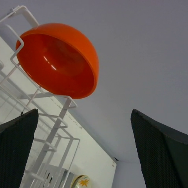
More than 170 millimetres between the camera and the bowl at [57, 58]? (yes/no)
yes
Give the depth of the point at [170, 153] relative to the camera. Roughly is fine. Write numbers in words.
seventy-nine millimetres
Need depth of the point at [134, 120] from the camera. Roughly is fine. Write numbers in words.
one hundred forty millimetres
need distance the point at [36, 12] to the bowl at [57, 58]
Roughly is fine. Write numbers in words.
one hundred eighty-nine millimetres
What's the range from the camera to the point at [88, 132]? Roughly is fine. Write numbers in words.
seven hundred eight millimetres
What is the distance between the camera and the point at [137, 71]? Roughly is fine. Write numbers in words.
three hundred seventy-five millimetres
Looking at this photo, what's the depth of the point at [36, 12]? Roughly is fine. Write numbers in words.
three hundred thirty-four millimetres
